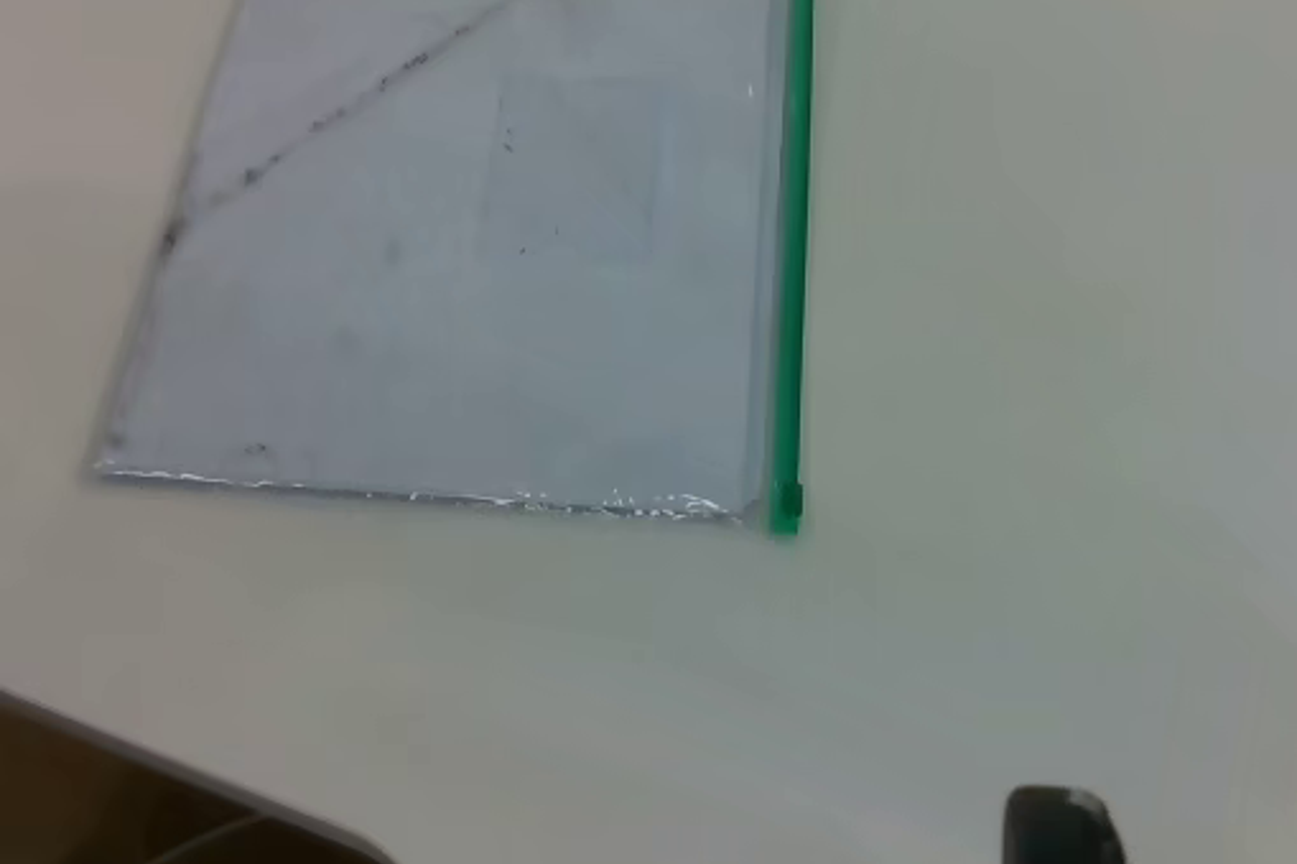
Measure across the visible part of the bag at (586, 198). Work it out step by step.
Actual span ≈ 23.6 cm
Endpoints: (178, 189), (807, 204)
Span in the image = √((807 − 178)² + (204 − 189)²) = 629 px
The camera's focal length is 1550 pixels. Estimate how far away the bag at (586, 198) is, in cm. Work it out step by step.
Depth = focal length × actual span / span in the image = 1550 × 23.6 / 629 = 58.2 cm
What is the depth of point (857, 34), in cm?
65.6
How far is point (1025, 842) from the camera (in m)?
0.115
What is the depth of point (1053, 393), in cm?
56.9
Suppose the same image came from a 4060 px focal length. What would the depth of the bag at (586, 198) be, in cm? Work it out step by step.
Depth = focal length × actual span / span in the image = 4060 × 23.6 / 629 = 152.3 cm
